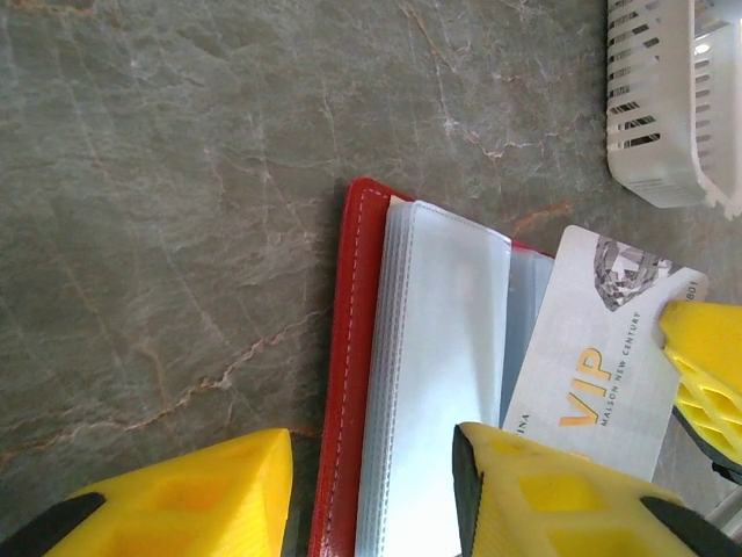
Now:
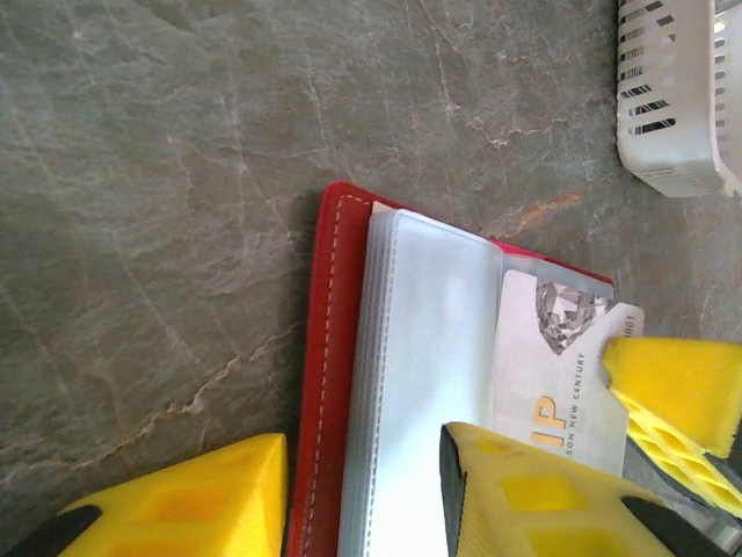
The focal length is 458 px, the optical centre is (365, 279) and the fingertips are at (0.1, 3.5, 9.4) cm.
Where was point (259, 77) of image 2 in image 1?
[281, 97]
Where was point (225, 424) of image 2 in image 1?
[249, 399]
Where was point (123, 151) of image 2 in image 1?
[168, 160]
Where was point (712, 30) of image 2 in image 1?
[692, 52]
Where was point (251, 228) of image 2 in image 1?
[273, 228]
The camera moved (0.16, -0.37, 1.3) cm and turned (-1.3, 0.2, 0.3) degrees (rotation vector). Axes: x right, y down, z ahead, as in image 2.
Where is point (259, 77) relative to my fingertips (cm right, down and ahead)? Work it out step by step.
Same point in image 1: (281, 97)
Lens distortion: small
Without the rotation = (281, 97) rotated by (1.3, -0.2, -0.3) degrees = (278, 85)
Parallax in x = 278 - 259 = 19 px
Pixels from centre = 278 - 365 = -87 px
Depth = (focal length * move right - pixels from centre * move ahead) / parallax = (458 * 0.16 - (-87) * 1.3) / 19 = (73.28 - (-113.1)) / 19 = 186.38 / 19 = 9.8 cm
Right of the camera = (x - centre x) * depth / focal length = (259 - 365) * 9.8 / 458 = -2.3 cm
Down from the camera = (y - centre y) * depth / focal length = (77 - 279) * 9.8 / 458 = -4.3 cm
From the fingertips = (right, down, depth) - fingertips = (-2.3, -4.3, 9.8) - (0.1, 3.5, 9.4) = (-2.4, -7.8, 0.4) cm
If I closed now, would that point be between the fingertips? no
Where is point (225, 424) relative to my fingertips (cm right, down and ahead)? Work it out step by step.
Same point in image 1: (249, 399)
Lens distortion: small
Without the rotation = (249, 399) rotated by (1.3, -0.2, -0.3) degrees = (249, 389)
Parallax in y = 389 - 424 = -35 px
Pixels from centre = 389 - 279 = 110 px
Depth = (focal length * move down - pixels from centre * move ahead) / parallax = (458 * (-0.37) - 110 * 1.3) / (-35) = (-169.46 - 143) / (-35) = -312.46 / (-35) = 8.9 cm
Right of the camera = (x - centre x) * depth / focal length = (225 - 365) * 8.9 / 458 = -2.7 cm
Down from the camera = (y - centre y) * depth / focal length = (424 - 279) * 8.9 / 458 = 2.8 cm
From the fingertips = (right, down, depth) - fingertips = (-2.7, 2.8, 8.9) - (0.1, 3.5, 9.4) = (-2.8, -0.7, -0.5) cm
If I closed now, would that point be between the fingertips? maybe
